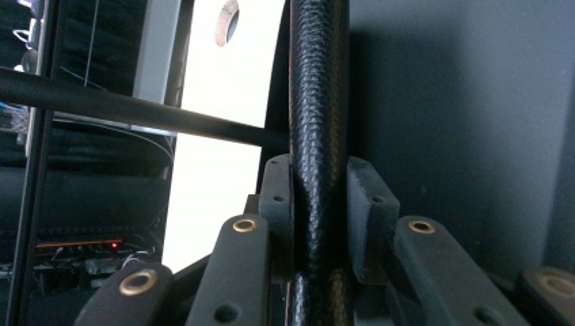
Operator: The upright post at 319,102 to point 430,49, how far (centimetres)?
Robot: 9.0
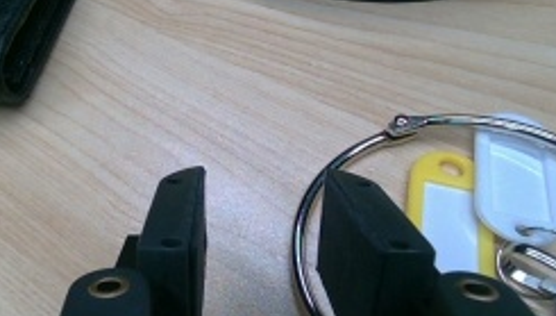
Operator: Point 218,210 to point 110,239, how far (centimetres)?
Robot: 3.1
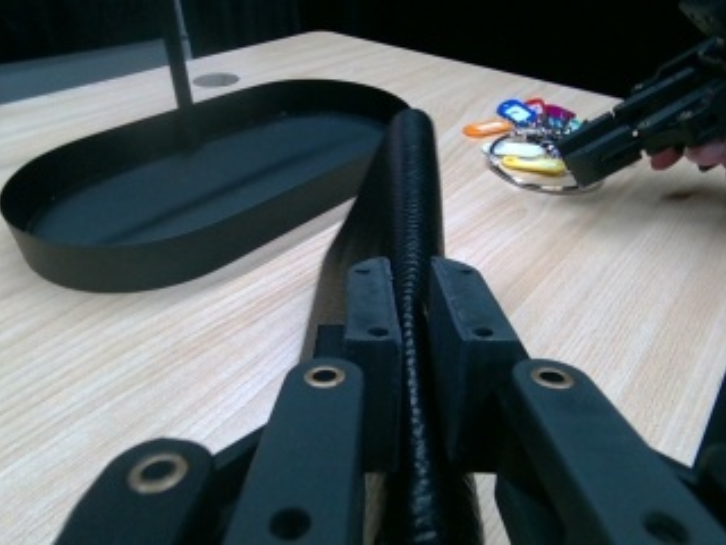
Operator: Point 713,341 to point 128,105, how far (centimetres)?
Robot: 50.0
